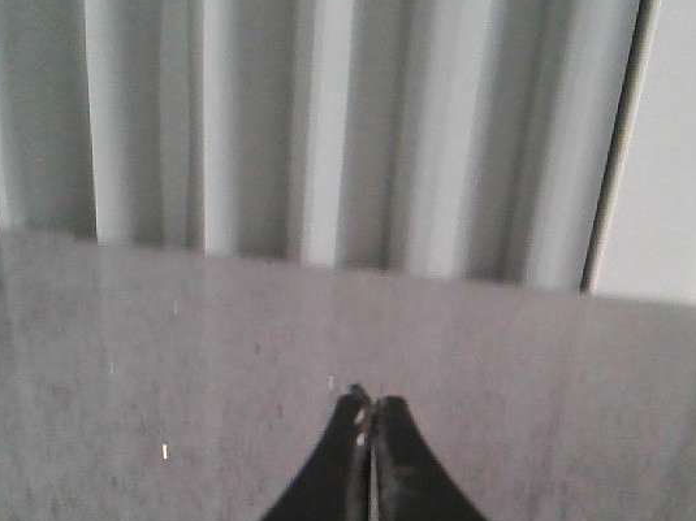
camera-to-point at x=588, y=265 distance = 25.9 inches.
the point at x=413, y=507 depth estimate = 3.0 inches.
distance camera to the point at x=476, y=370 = 19.1 inches.
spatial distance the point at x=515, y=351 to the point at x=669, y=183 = 9.4 inches.
